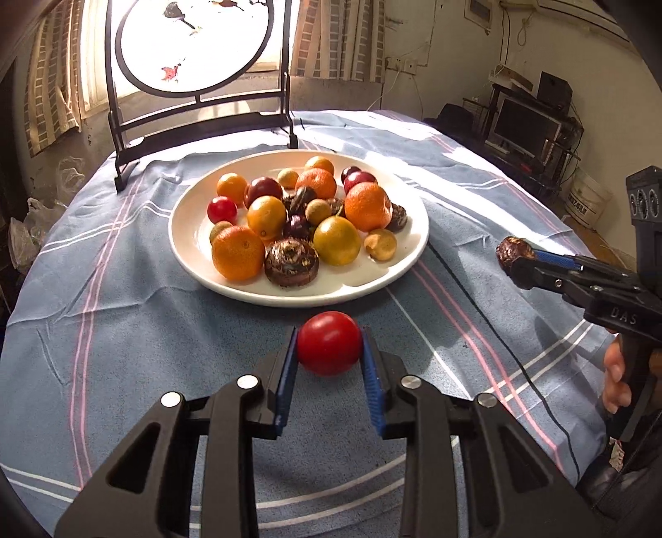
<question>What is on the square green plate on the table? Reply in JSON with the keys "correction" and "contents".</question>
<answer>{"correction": "The plate is round and white, not square and green.", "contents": "assorted round fruits, including orange, yellow and dark red ones, and some dark brown wrinkled items"}</answer>
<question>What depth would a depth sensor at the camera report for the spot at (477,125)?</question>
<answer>About 113.5 cm.</answer>
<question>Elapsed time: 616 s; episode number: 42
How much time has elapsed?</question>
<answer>616 s</answer>
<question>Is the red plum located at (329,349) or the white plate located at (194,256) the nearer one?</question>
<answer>Going with the red plum.</answer>
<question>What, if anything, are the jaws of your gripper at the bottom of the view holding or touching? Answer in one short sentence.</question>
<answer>They are holding a shiny, round red fruit that looks like a small tomato.</answer>
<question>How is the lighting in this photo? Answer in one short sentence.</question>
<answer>Bright light comes in from the window behind the table, leaving strong highlights and shadows on the cloth.</answer>
